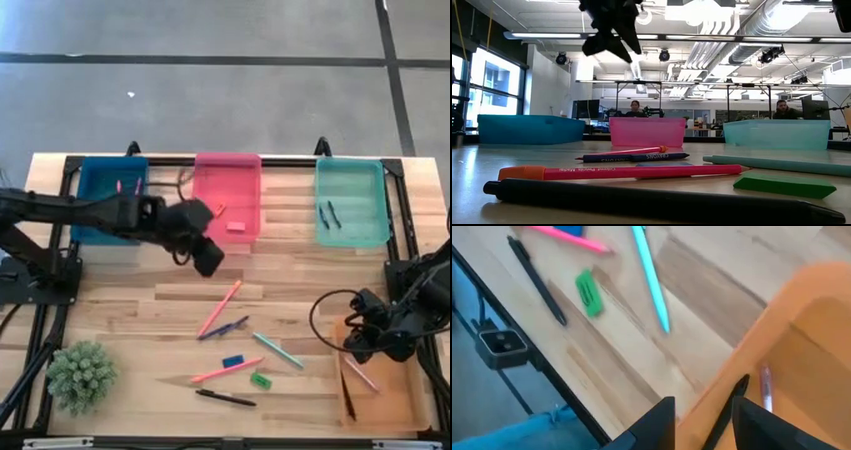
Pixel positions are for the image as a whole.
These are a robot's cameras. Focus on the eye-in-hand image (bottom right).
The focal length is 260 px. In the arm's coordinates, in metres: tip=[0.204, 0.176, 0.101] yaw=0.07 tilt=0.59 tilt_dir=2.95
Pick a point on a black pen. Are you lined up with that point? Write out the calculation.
Black pen: at (713, 435)
Where the gripper would land: (776, 360)
Error right in the picture ≈ -0.046 m
Error up in the picture ≈ -0.072 m
Picture right, in the arm's axes = (cos(yaw), sin(yaw)) = (cos(0.07), sin(0.07)) = (0.998, 0.070)
Picture up, in the arm's axes = (-sin(yaw), cos(yaw)) = (-0.070, 0.998)
Move = error right · picture right + error up · picture up = -0.046 · (0.998, 0.070) + (-0.072) · (-0.070, 0.998) = (-0.041, -0.075) m
Target = tip + move = (0.204, 0.176) + (-0.041, -0.075) = (0.163, 0.101) m
Length of the move = √((-0.041)² + (-0.075)²) = 0.085 m
Lined up (within 0.02 m)? 0.085 ≥ 0.02, so no
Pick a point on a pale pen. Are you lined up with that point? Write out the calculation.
Pale pen: at (766, 391)
Where the gripper would land: (776, 360)
Error right in the picture ≈ -0.005 m
Error up in the picture ≈ -0.024 m
Picture right, in the arm's axes = (cos(yaw), sin(yaw)) = (cos(0.07), sin(0.07)) = (0.998, 0.070)
Picture up, in the arm's axes = (-sin(yaw), cos(yaw)) = (-0.070, 0.998)
Move = error right · picture right + error up · picture up = -0.005 · (0.998, 0.070) + (-0.024) · (-0.070, 0.998) = (-0.003, -0.024) m
Target = tip + move = (0.204, 0.176) + (-0.003, -0.024) = (0.201, 0.152) m
Length of the move = √((-0.003)² + (-0.024)²) = 0.024 m
Lined up (within 0.02 m)? 0.024 ≥ 0.02, so no
